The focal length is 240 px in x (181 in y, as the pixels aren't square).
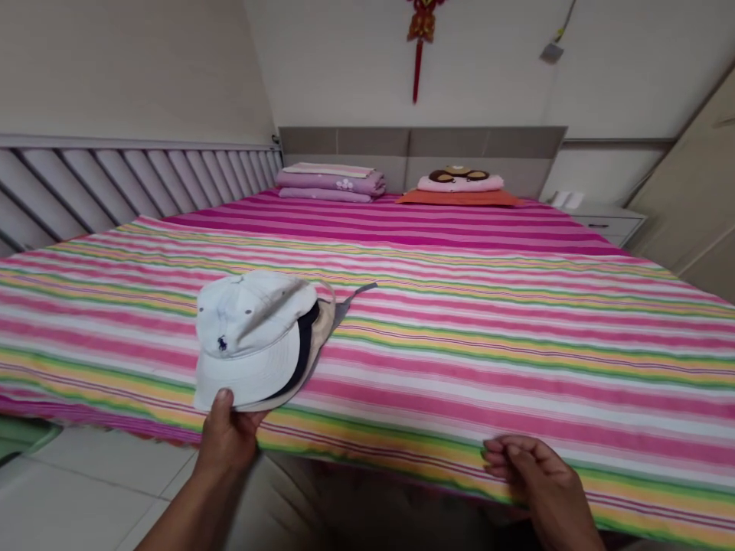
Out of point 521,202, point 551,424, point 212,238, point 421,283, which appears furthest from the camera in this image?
point 521,202

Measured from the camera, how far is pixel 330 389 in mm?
374

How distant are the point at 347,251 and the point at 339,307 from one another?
1.104 ft

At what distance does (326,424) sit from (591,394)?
404 millimetres

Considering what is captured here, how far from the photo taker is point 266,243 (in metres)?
0.907

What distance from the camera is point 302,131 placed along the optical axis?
5.952 feet

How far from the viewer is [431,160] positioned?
1753mm

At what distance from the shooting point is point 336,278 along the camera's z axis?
0.674 meters

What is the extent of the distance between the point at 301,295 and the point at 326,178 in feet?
4.672

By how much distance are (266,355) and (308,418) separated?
0.136m

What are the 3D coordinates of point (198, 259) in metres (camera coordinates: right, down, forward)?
(-0.535, -0.066, 0.793)

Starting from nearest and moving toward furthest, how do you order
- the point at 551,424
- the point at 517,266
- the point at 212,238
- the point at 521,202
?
the point at 551,424, the point at 517,266, the point at 212,238, the point at 521,202

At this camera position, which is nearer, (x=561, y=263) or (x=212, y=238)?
(x=561, y=263)

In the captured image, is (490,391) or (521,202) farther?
(521,202)

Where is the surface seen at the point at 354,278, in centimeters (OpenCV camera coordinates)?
(-3.5, 1.1, 67.2)

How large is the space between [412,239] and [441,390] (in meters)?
0.724

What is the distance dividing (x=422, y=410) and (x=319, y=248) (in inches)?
27.17

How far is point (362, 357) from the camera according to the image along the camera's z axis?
428mm

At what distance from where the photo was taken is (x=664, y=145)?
1.468 m

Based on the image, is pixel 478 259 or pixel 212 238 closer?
pixel 478 259

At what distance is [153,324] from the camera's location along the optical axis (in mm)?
522

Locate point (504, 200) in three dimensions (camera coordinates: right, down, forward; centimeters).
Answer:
(83.6, -60.8, 143.2)

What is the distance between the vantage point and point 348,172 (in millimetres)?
1535
